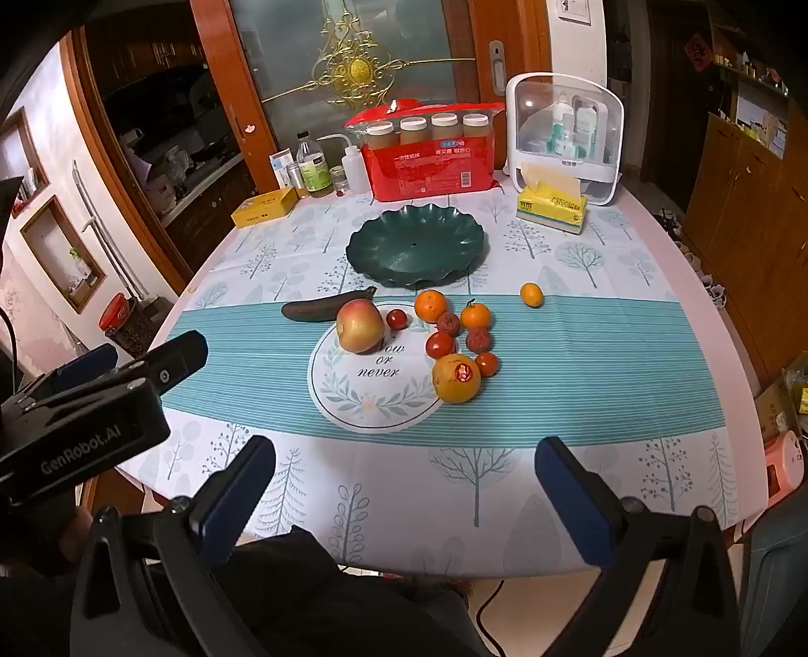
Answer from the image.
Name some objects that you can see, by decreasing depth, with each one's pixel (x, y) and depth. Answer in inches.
yellow box: [275, 204], 27.7 in
red plastic package: [460, 163], 22.7 in
green scalloped plate: [410, 246], 20.7 in
yellow tissue pack: [551, 198], 19.2 in
clear plastic storage box: [573, 125], 18.6 in
red cherry tomato: [396, 319], 16.2 in
red cherry tomato: [439, 344], 14.5 in
red apple: [360, 325], 14.5 in
red cherry tomato: [487, 363], 13.6 in

